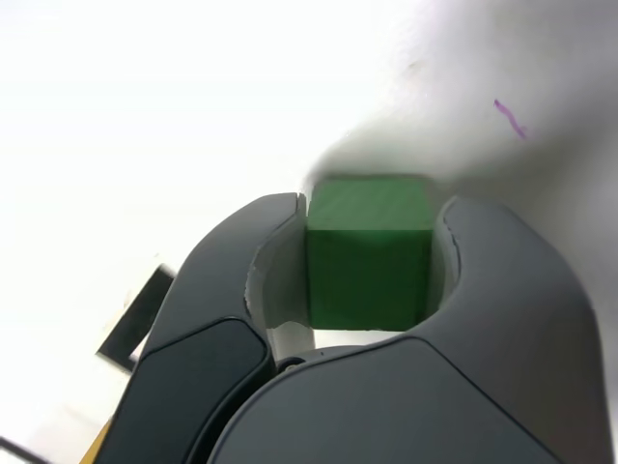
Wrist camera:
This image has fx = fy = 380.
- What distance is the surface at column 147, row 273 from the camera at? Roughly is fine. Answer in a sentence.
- The surface at column 147, row 273 sits 21 centimetres from the camera.
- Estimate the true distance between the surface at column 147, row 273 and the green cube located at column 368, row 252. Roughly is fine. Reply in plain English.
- Straight-line distance, the surface at column 147, row 273 to the green cube located at column 368, row 252: 14 centimetres.
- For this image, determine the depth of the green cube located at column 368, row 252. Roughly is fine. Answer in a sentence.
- The camera sees the green cube located at column 368, row 252 at a depth of 11 centimetres.
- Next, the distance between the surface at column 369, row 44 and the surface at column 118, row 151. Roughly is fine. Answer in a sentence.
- The surface at column 118, row 151 lies at a distance from the surface at column 369, row 44 of about 12 centimetres.
